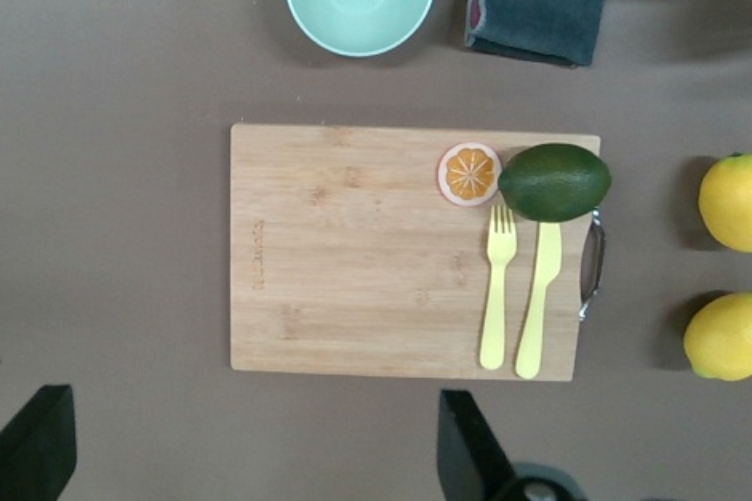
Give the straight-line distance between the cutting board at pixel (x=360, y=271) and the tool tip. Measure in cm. I'd put it at 41.5cm.
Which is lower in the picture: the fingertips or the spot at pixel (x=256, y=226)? In the picture, the fingertips appear lower than the spot at pixel (x=256, y=226).
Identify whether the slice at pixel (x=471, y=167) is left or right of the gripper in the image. From what I can see, right.
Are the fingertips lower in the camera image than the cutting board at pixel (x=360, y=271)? Yes.
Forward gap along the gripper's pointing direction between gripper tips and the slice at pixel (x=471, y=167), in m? 0.388m ahead.
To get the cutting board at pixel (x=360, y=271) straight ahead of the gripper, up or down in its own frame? You'd move down.
